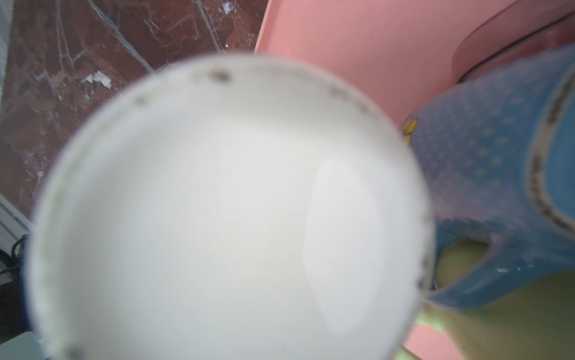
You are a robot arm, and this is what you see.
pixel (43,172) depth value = 11.9 inches
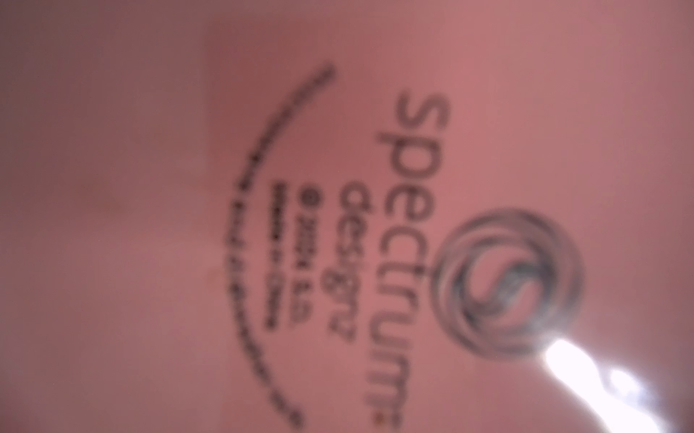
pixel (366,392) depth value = 1.9 inches
